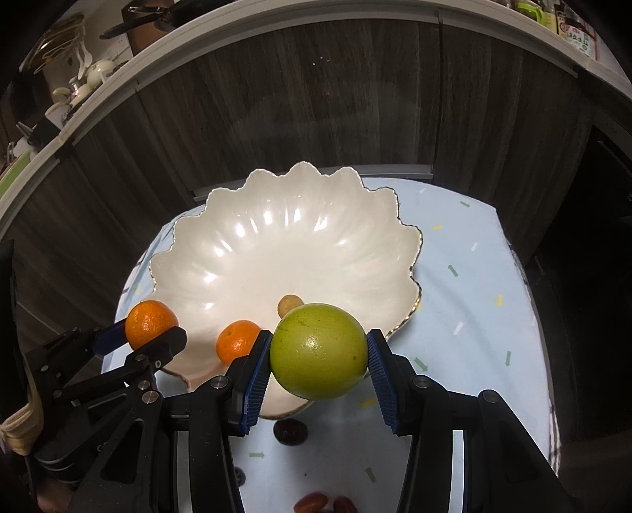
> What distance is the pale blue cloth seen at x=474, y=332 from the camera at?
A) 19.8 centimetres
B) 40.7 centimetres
A
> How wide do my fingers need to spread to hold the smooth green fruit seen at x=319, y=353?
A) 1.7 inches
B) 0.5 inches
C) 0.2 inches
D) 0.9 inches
A
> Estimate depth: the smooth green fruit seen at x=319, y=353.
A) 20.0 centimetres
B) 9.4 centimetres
B
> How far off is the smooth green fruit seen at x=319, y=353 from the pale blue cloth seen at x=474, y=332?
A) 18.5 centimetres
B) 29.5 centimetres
A
